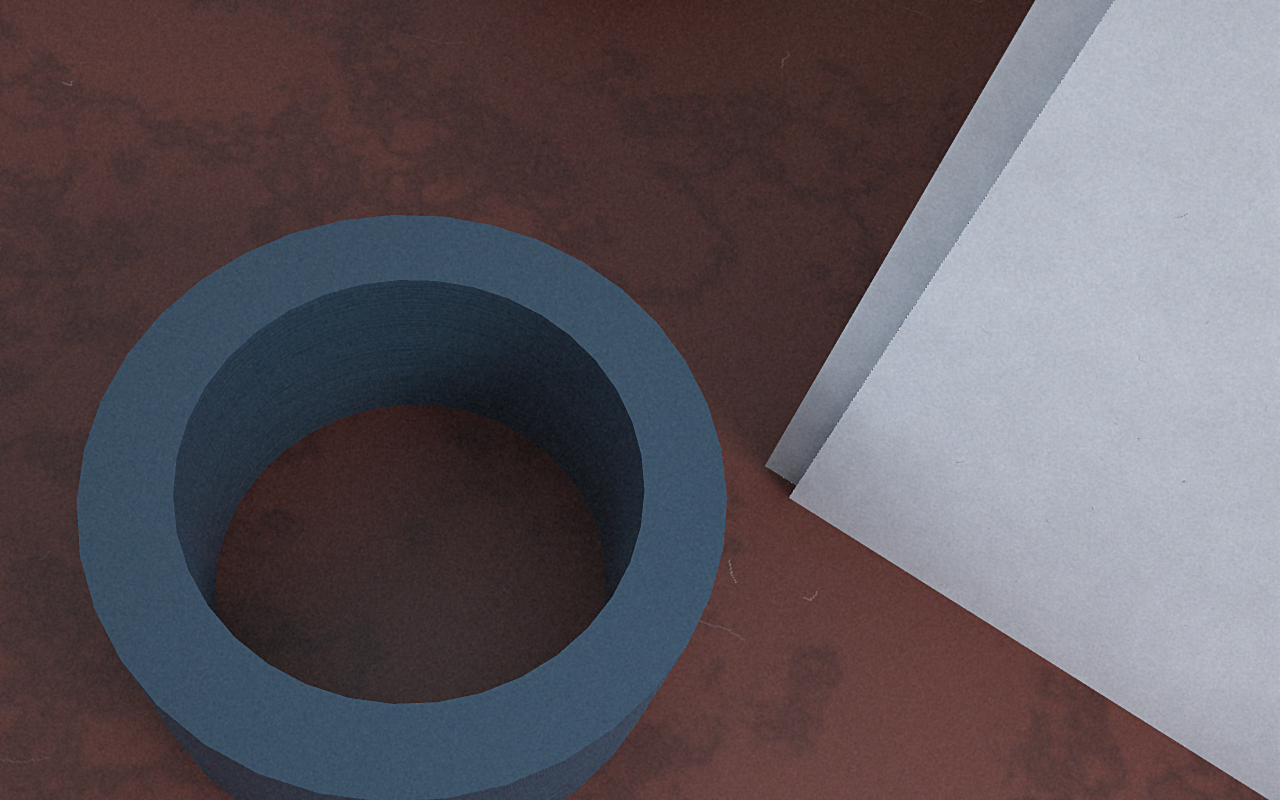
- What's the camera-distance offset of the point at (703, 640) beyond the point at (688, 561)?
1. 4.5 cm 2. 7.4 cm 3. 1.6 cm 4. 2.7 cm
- 1
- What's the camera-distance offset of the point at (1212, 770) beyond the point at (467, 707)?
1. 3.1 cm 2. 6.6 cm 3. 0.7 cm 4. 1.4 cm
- 2
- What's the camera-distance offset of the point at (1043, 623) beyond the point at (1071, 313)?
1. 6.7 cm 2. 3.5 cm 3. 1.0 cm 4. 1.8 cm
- 1
